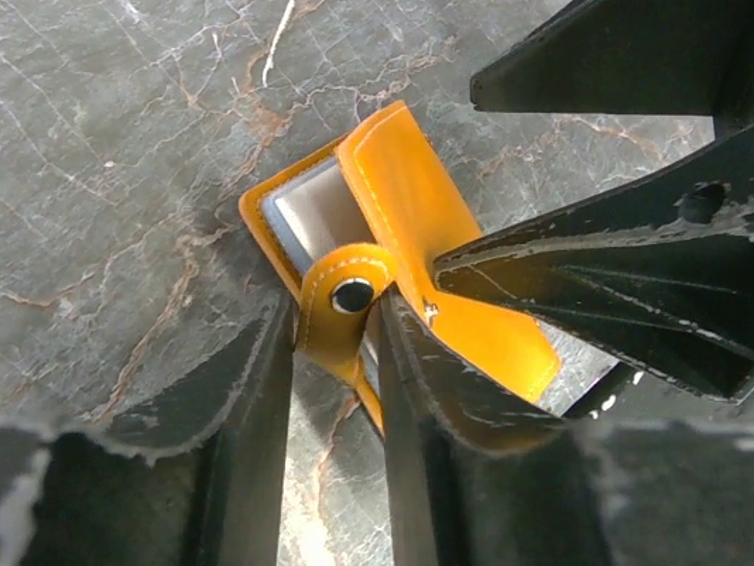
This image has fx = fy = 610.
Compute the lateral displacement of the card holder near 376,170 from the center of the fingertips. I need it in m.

Right 0.01 metres.

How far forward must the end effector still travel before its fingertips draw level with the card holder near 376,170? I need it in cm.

4 centimetres.

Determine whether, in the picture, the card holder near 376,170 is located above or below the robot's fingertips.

Above.

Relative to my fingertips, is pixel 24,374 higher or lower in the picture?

Lower.

